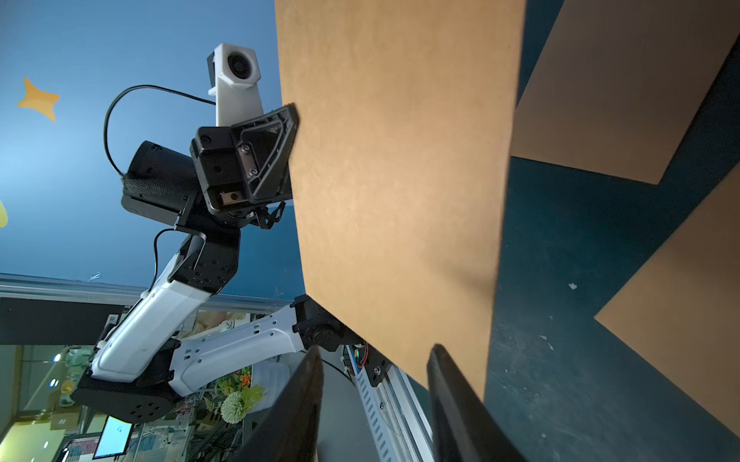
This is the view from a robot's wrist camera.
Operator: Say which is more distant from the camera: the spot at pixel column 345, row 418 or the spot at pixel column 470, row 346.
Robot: spot at pixel column 345, row 418
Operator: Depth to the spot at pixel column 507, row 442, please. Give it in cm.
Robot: 6.0
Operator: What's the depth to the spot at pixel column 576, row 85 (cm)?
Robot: 30.8
